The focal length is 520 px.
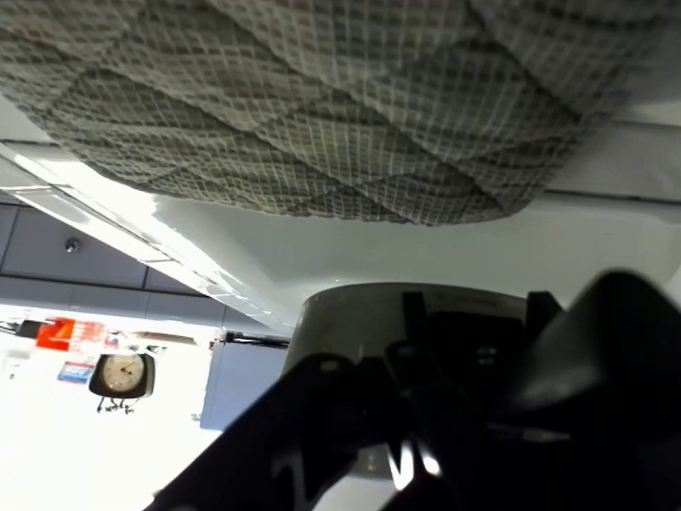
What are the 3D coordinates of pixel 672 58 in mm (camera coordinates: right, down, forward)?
(82, -49, 122)

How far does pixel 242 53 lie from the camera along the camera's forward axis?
0.13m

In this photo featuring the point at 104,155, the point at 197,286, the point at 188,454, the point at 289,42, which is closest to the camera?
the point at 289,42

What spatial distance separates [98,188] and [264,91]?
0.559 ft

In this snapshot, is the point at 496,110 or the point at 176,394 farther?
the point at 176,394

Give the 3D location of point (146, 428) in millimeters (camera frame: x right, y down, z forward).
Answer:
(-560, 504, 1571)

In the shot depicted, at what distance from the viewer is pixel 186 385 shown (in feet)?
5.17

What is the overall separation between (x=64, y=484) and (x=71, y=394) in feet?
0.81

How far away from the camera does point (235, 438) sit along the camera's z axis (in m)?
0.10

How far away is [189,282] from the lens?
1.768 ft

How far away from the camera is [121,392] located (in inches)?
60.65

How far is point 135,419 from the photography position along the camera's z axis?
1.58 meters

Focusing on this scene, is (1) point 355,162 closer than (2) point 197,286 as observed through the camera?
Yes

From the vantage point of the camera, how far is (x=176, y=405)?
5.154 ft

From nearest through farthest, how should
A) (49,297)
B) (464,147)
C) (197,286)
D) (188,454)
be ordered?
(464,147)
(197,286)
(49,297)
(188,454)

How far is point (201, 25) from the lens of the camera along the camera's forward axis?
12.6 cm

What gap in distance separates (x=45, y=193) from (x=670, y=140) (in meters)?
0.31

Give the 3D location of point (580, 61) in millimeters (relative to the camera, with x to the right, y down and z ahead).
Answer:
(55, -45, 115)

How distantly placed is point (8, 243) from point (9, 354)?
0.71m

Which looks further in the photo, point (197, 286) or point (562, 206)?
point (197, 286)

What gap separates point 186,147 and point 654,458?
17.2 cm

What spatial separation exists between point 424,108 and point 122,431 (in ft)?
5.48

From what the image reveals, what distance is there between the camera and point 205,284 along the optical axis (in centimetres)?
55.0
